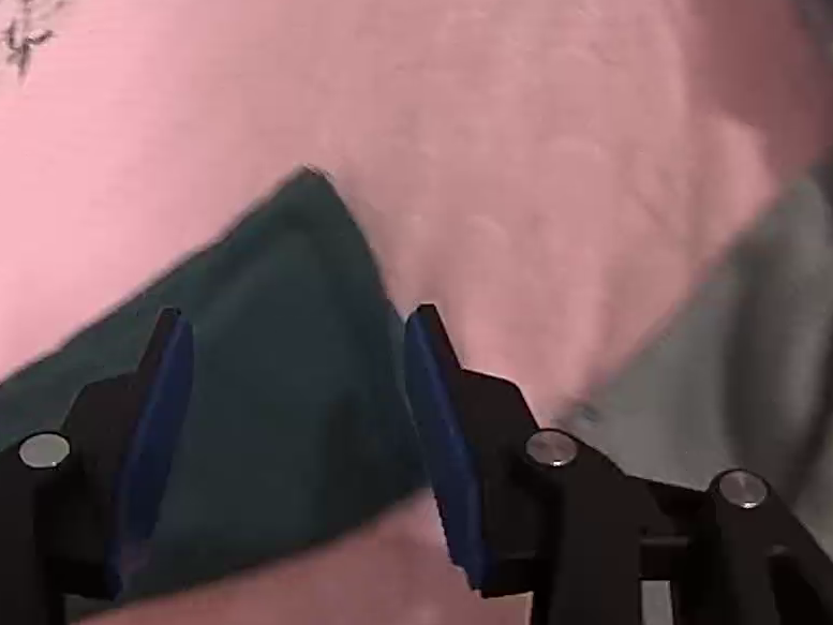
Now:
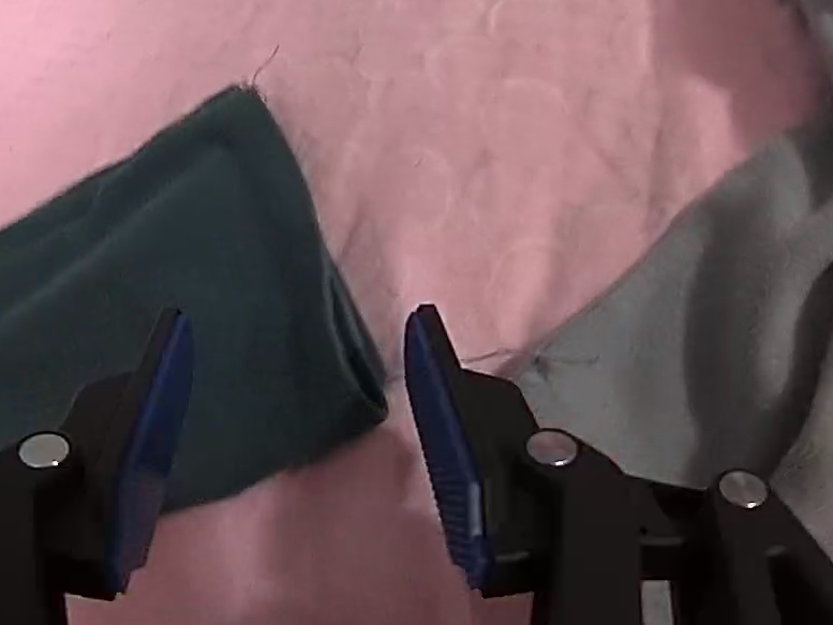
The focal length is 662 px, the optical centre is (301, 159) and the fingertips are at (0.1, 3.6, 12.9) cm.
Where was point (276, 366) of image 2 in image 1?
[351, 433]
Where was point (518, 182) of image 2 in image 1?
[569, 241]
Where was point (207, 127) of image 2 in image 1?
[283, 211]
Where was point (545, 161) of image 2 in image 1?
[592, 218]
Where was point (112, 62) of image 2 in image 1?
[187, 150]
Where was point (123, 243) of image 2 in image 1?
[216, 326]
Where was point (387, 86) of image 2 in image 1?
[443, 158]
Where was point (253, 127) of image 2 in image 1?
[324, 208]
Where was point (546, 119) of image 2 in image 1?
[590, 177]
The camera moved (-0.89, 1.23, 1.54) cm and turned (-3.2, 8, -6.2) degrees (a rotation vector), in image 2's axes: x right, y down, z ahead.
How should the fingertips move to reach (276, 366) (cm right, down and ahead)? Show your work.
In image 1: (351, 433)
Lens distortion: too large to triangulate
Depth by eye ≈ 14.8 cm
Right of the camera ≈ -0.6 cm
Down from the camera ≈ 4.8 cm
Offset = (right, down, depth) - fingertips = (-0.6, 4.8, 14.8) - (0.1, 3.6, 12.9) = (-0.7, 1.2, 1.9) cm
Would closing now pinch that exact spot? no
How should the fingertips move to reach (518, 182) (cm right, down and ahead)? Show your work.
In image 1: (569, 241)
Lens distortion: too large to triangulate
Depth by eye ≈ 15.2 cm
Right of the camera ≈ 5.2 cm
Down from the camera ≈ 0.6 cm
Offset = (right, down, depth) - fingertips = (5.2, 0.6, 15.2) - (0.1, 3.6, 12.9) = (5.1, -3.0, 2.3) cm
Would closing now pinch that exact spot? no
